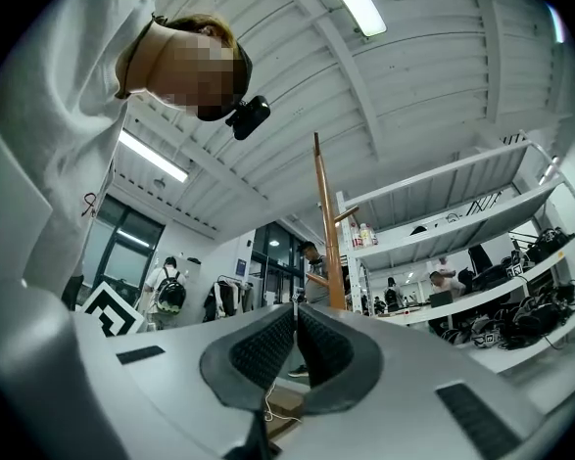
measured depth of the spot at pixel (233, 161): 1.87 m
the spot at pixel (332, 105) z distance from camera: 1.23 m
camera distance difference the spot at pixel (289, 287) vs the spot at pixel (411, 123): 4.31 m
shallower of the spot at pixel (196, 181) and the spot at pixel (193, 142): the spot at pixel (193, 142)
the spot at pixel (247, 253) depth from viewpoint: 4.15 m
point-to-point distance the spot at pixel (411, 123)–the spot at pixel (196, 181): 3.18 m
